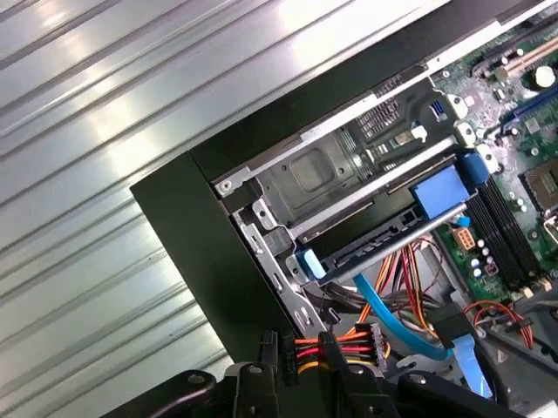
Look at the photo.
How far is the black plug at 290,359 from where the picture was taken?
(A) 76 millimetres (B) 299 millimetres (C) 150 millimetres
(C)
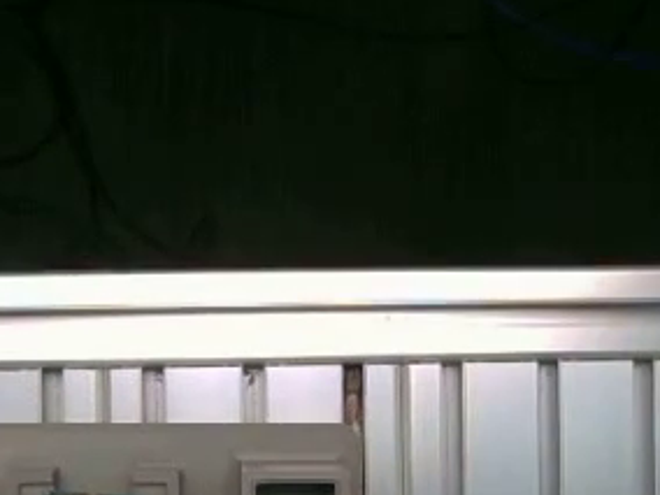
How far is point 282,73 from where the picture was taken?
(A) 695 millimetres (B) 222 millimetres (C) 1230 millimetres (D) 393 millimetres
(C)
